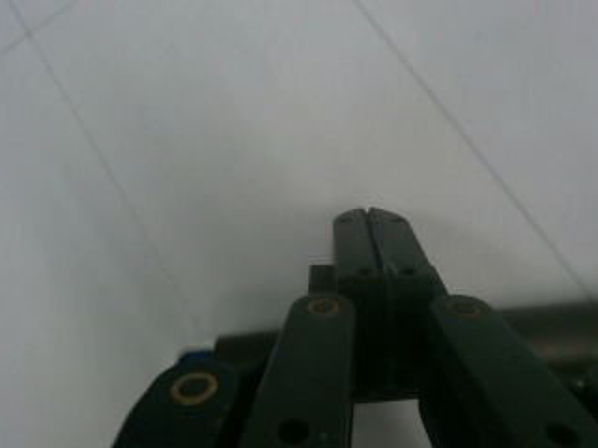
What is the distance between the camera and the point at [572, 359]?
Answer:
8.2cm
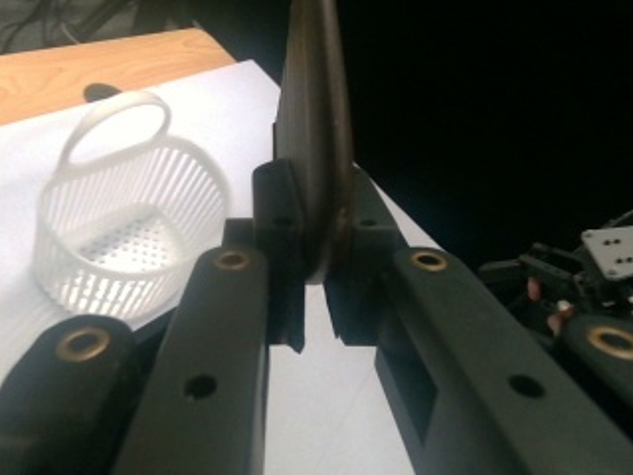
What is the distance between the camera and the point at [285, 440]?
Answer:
34.3cm
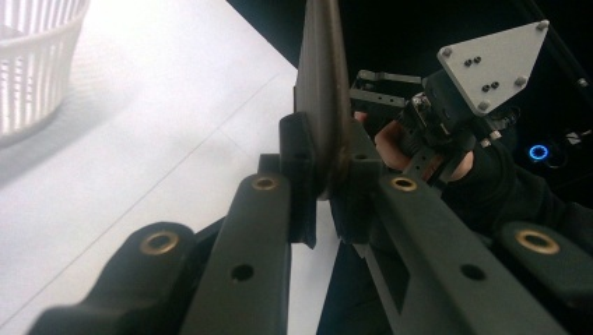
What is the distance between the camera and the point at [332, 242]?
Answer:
36.6cm
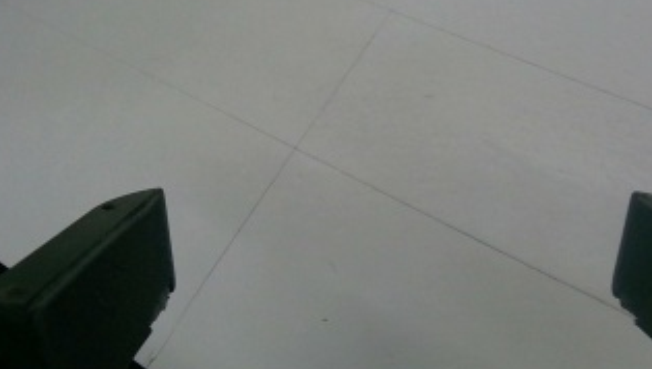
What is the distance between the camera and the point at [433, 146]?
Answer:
20.2cm
